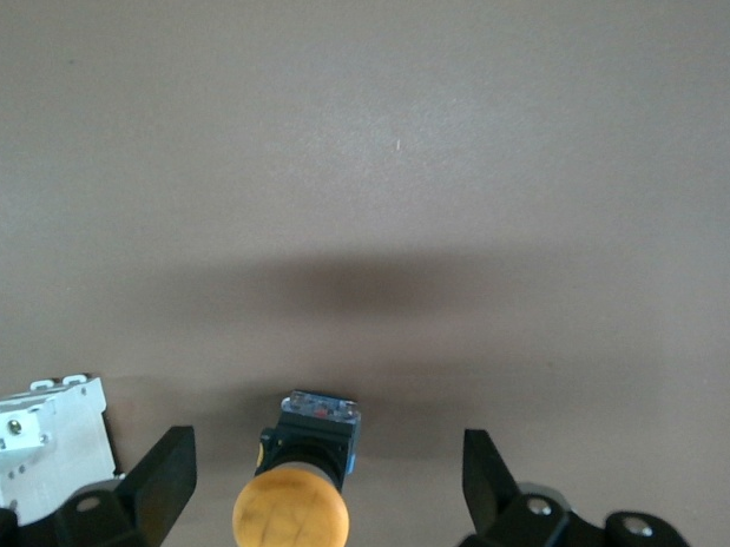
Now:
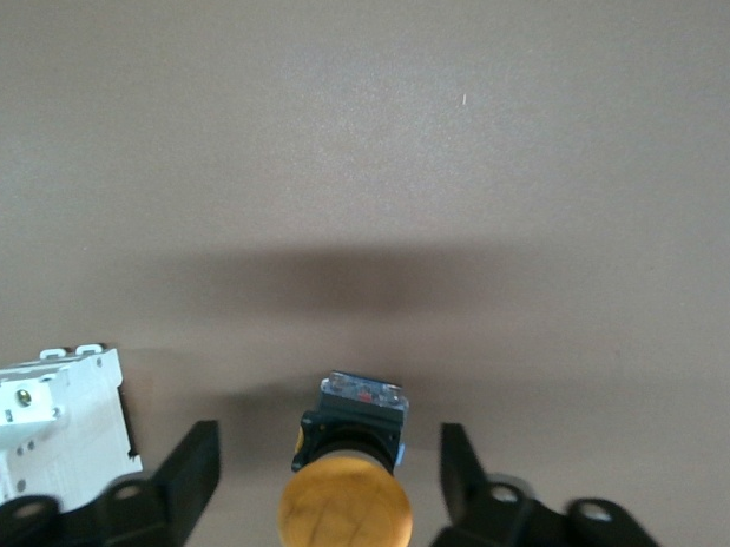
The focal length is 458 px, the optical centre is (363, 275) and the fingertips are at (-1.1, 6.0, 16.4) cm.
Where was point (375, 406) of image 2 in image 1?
[329, 421]
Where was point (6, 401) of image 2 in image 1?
out of view
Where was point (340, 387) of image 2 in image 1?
[299, 405]
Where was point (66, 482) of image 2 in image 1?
[55, 501]
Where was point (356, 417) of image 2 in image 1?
[310, 432]
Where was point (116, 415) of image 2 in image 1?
[100, 438]
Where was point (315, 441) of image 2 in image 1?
[272, 455]
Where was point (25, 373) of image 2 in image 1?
[16, 404]
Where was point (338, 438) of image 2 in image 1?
[291, 451]
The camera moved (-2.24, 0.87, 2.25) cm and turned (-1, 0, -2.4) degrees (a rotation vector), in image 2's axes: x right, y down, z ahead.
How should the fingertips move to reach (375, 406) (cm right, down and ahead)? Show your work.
In image 1: (329, 421)
Lens distortion: small
Without the rotation = (329, 421) rotated by (1, 0, 2.4) degrees = (323, 411)
Parallax in x = 323 - 375 = -52 px
Pixels from centre = 323 - 363 = -40 px
Depth = (focal length * move right - pixels from centre * move ahead) / parallax = (458 * (-2.24) - (-40) * 2.25) / (-52) = (-1025.92 - (-90)) / (-52) = -935.92 / (-52) = 18.0 cm
Right of the camera = (x - centre x) * depth / focal length = (375 - 363) * 18.0 / 458 = 0.5 cm
Down from the camera = (y - centre y) * depth / focal length = (406 - 275) * 18.0 / 458 = 5.1 cm
From the fingertips = (right, down, depth) - fingertips = (0.5, 5.1, 18.0) - (-1.1, 6.0, 16.4) = (1.6, -0.9, 1.6) cm
Between the fingers? no
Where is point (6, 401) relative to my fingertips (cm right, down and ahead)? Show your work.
In image 1: out of view, so can't triangulate
Estimated depth ~ 16.4 cm
Right of the camera ~ -13.0 cm
Down from the camera ~ 4.6 cm
From the fingertips = (right, down, depth) - fingertips = (-13.0, 4.6, 16.4) - (-1.1, 6.0, 16.4) = (-11.9, -1.4, 0.0) cm
Between the fingers? no
